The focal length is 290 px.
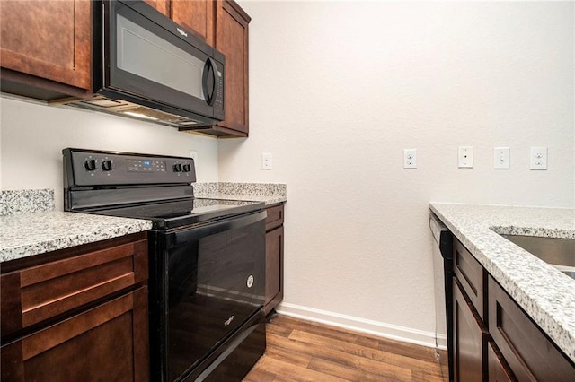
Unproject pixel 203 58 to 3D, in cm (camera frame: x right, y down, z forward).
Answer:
(-46, -73, 159)

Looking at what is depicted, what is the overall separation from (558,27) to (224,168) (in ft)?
7.22

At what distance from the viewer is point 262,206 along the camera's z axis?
1.66 meters

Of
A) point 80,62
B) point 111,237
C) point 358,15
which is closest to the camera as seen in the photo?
point 111,237

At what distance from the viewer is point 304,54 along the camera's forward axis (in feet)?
6.70

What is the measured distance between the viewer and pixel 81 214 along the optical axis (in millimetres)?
1145

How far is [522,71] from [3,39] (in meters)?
2.25

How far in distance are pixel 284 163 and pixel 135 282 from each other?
1.35 metres

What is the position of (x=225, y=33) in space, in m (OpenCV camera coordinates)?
(-0.40, -1.02, 1.88)

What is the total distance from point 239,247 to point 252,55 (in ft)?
4.91

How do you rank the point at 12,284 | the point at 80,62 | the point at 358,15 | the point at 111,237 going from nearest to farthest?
the point at 12,284, the point at 111,237, the point at 80,62, the point at 358,15

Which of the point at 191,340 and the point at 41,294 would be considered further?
the point at 191,340

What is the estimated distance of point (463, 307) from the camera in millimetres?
986

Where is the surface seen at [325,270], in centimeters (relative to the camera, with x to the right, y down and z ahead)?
(27, 56, 203)

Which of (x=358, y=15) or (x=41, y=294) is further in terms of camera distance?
(x=358, y=15)

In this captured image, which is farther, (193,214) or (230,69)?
(230,69)

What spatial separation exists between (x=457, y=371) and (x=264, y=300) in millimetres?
1022

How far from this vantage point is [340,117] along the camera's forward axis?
195cm

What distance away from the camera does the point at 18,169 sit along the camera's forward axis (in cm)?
116

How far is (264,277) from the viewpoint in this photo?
174 centimetres

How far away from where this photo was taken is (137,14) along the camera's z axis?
120 centimetres

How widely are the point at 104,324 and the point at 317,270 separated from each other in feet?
4.64

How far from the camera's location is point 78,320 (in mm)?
796
